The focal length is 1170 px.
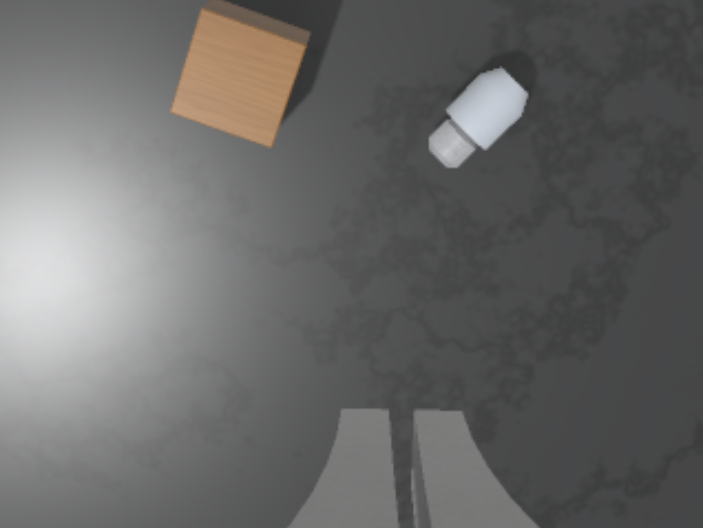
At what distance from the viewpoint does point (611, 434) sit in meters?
0.476

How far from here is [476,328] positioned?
462mm

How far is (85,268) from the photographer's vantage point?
456 millimetres

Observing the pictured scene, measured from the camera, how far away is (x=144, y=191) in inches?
17.55

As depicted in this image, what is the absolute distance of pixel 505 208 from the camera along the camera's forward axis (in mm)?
447

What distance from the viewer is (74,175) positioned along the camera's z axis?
1.457ft

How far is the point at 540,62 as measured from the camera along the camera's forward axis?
0.430 metres
